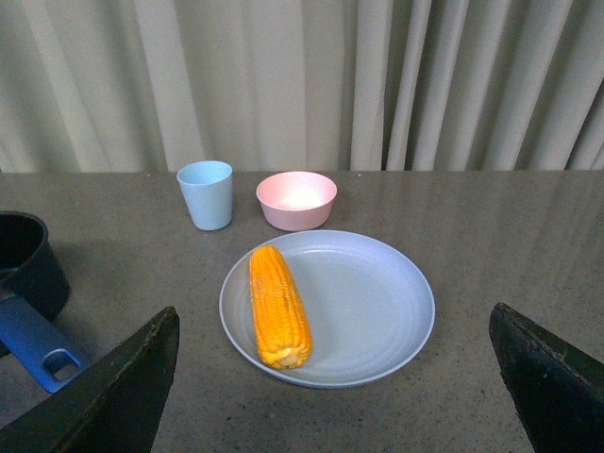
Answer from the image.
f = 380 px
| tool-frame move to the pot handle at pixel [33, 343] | left by 8.0 inches, down by 5.4 inches, forward by 4.6 inches |
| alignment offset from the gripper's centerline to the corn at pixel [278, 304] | left by 1.2 inches, down by 6.8 inches |
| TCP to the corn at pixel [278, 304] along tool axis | 7.9 inches |
